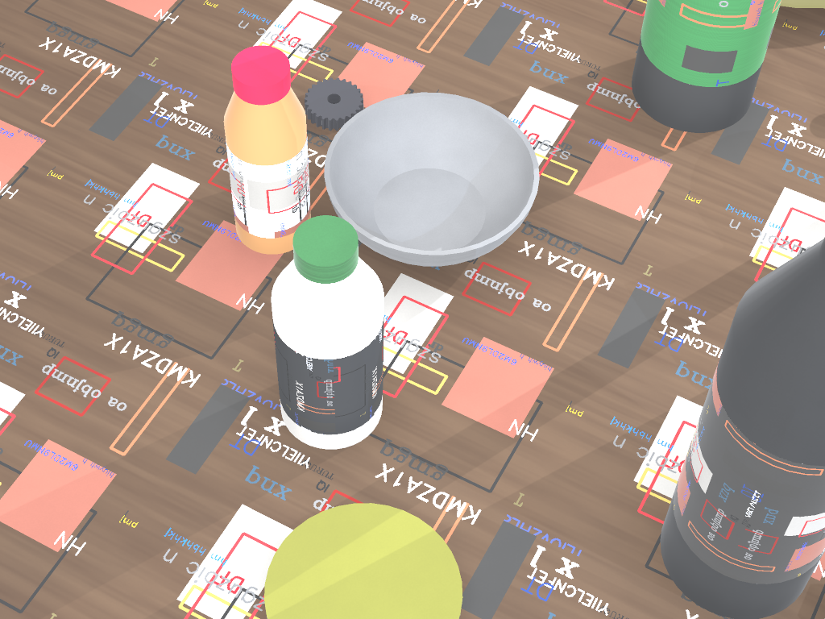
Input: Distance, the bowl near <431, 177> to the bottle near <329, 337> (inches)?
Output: That's roughly 8.4 inches.
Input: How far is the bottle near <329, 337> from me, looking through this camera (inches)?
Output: 27.5 inches.
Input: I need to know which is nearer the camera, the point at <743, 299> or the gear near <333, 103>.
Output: Should be the point at <743, 299>.
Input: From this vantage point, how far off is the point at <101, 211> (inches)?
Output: Its depth is about 34.2 inches.
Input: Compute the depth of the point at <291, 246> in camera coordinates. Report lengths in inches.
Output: Looks like 33.6 inches.
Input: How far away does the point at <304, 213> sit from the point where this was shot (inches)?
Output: The point at <304, 213> sits about 33.1 inches away.
